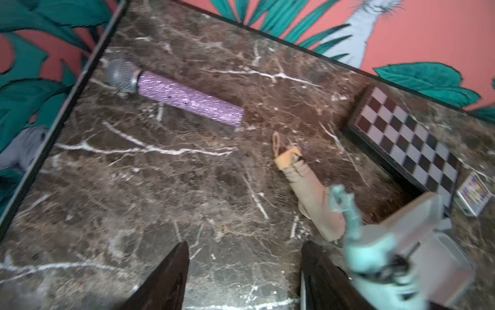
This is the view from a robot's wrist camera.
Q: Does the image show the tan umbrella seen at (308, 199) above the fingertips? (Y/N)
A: Y.
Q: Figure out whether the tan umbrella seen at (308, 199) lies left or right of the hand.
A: The answer is right.
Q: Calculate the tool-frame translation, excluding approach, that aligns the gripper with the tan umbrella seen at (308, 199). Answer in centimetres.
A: Shift 11.4 centimetres right and 11.8 centimetres down.
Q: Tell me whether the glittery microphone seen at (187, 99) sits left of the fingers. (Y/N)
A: Y
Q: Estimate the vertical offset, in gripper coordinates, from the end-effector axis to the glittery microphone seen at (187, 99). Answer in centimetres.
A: It's 2.5 centimetres up.
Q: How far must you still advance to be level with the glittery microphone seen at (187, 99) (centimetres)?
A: About 24.6 centimetres, forward only.
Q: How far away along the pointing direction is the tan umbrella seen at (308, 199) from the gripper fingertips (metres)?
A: 0.170 metres in the pointing direction.
